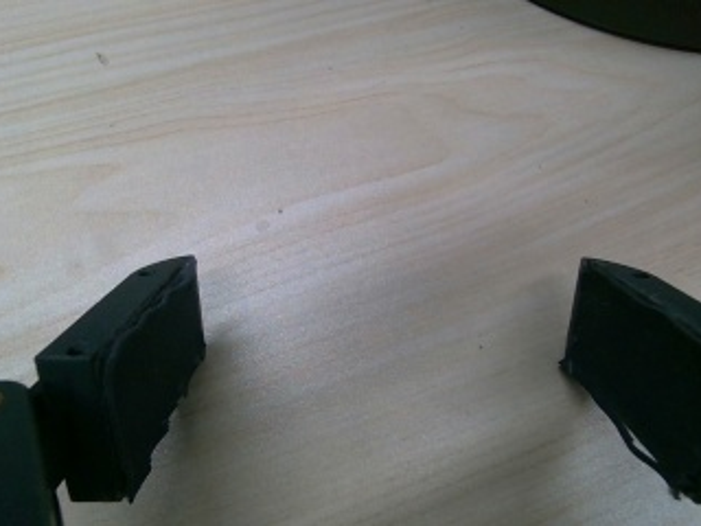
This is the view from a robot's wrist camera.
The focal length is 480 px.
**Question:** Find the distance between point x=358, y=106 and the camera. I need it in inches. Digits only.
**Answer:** 5.9

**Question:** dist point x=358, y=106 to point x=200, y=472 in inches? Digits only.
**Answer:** 4.4

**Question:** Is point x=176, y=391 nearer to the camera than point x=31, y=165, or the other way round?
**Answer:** point x=176, y=391

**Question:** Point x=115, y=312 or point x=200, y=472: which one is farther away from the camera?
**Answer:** point x=200, y=472

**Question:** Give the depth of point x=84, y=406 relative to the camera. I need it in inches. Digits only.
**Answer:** 2.4

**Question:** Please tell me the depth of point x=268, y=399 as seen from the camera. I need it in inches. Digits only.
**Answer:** 4.2

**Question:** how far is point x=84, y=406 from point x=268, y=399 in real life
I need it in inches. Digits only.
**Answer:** 2.0

